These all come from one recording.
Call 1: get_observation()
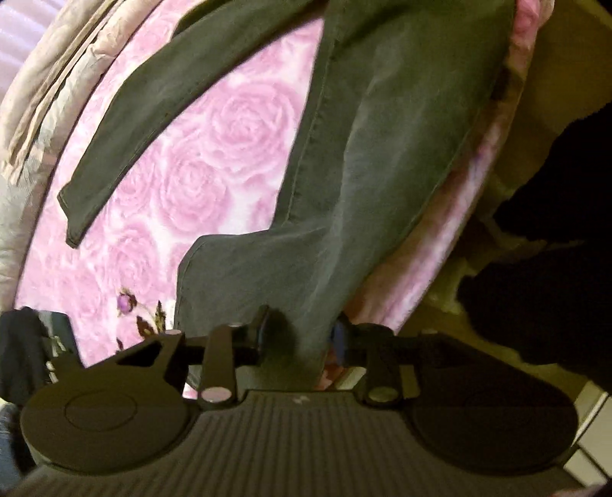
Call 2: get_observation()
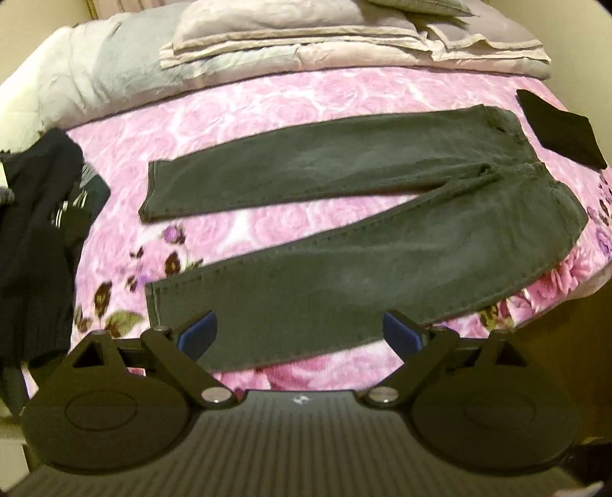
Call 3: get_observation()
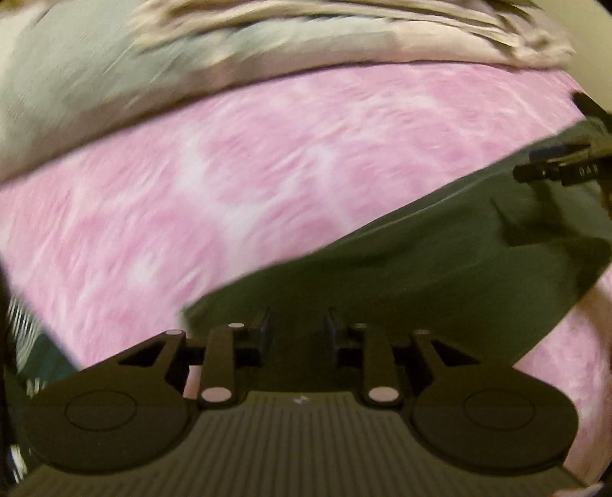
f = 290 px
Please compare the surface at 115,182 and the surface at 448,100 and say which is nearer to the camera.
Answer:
the surface at 115,182
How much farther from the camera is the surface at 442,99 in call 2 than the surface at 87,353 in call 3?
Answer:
43.2 centimetres
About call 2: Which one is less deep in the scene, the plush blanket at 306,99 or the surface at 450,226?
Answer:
the surface at 450,226
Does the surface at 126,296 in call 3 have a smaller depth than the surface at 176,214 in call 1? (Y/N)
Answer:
Y
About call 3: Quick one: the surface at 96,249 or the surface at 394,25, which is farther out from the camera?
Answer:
the surface at 394,25
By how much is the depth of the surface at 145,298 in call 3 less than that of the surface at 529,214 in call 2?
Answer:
22.9 centimetres
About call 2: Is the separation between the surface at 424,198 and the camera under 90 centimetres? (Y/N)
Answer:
Y
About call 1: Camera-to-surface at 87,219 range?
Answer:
37.8 centimetres
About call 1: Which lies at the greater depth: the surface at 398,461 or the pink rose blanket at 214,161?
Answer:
the pink rose blanket at 214,161
